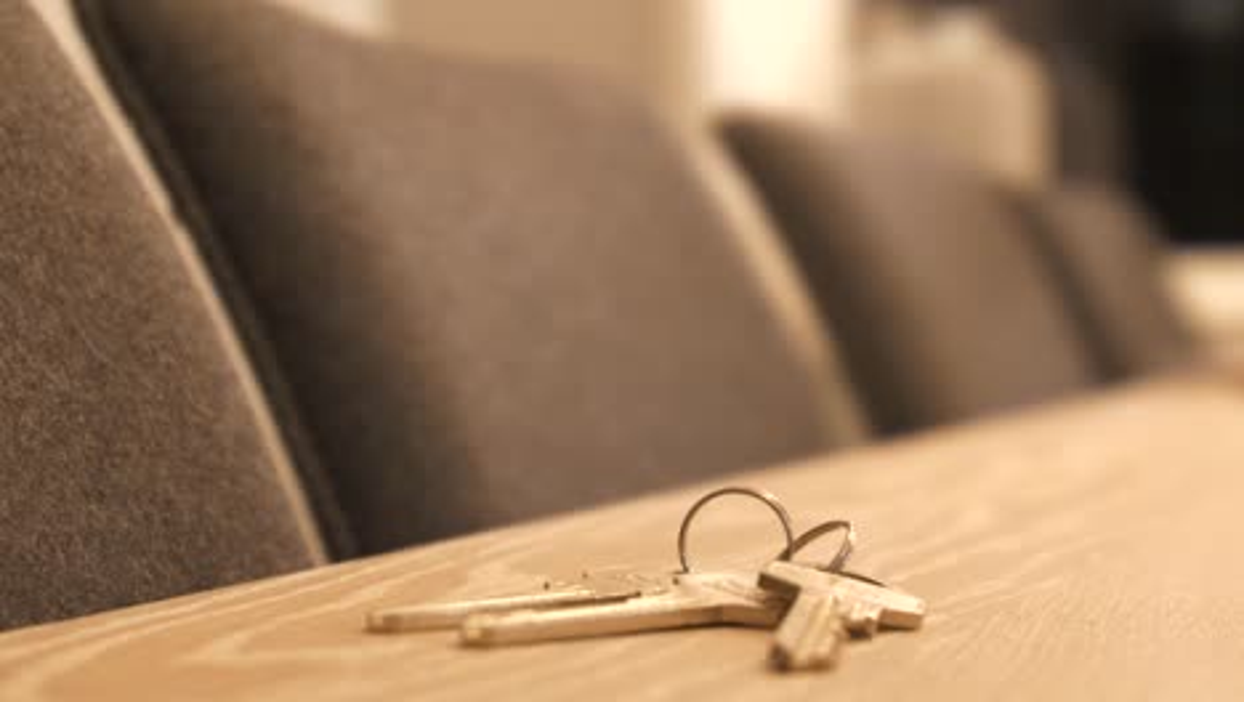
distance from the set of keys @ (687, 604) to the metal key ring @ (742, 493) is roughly 5cm
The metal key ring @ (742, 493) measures 2cm across.
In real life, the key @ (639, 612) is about 5cm long.
